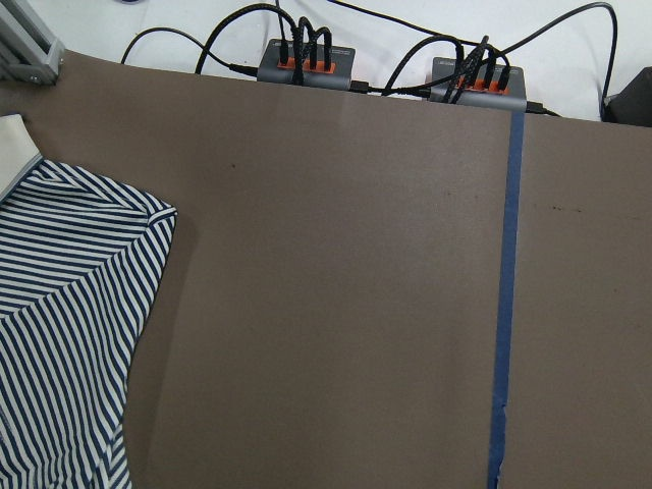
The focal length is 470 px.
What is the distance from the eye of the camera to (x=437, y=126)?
1.232 ft

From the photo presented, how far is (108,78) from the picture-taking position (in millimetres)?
390

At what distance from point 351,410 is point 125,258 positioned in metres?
0.195

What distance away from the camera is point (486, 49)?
0.431 metres

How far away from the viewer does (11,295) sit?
1.117ft

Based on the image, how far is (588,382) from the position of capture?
0.319 m

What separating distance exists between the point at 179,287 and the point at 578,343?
284 mm

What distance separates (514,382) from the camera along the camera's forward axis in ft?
1.050

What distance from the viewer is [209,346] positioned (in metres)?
0.330

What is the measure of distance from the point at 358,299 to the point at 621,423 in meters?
0.193

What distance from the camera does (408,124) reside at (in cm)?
37.6

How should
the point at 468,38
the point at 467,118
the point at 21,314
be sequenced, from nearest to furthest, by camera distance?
the point at 21,314 < the point at 467,118 < the point at 468,38

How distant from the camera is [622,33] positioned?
52.1 cm

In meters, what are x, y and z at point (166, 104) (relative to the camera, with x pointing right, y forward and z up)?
(-0.131, 0.384, 0.113)

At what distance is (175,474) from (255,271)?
0.470 feet

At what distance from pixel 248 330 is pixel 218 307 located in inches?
1.09

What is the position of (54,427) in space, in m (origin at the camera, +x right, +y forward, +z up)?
(-0.183, 0.314, -0.124)

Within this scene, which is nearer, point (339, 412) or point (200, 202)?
point (339, 412)

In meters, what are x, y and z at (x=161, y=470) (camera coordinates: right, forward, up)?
(-0.109, 0.308, -0.149)

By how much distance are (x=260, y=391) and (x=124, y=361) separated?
9.6 centimetres

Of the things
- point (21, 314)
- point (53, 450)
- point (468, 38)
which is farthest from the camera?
point (468, 38)

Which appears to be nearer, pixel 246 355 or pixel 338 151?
pixel 246 355

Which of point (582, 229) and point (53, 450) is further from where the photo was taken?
point (582, 229)
